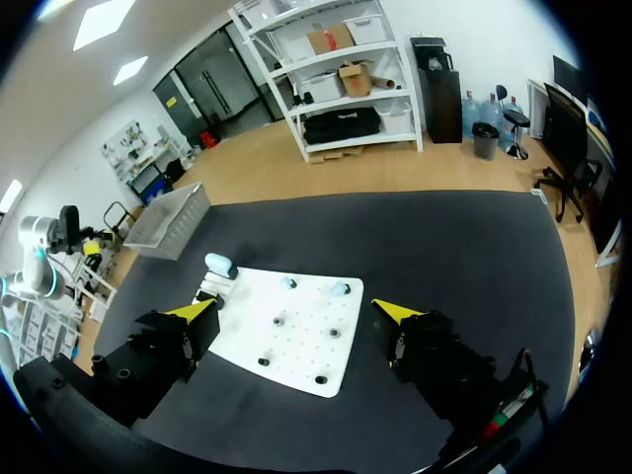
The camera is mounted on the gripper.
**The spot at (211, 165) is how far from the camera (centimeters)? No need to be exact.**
approximately 336 cm

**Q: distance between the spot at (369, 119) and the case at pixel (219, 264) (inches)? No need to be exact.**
approximately 72 in

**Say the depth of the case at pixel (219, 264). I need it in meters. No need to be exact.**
approximately 0.33 m

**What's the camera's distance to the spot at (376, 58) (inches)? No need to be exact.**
approximately 51 in

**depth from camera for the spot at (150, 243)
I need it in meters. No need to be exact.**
approximately 0.62 m

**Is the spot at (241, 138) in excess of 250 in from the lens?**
no

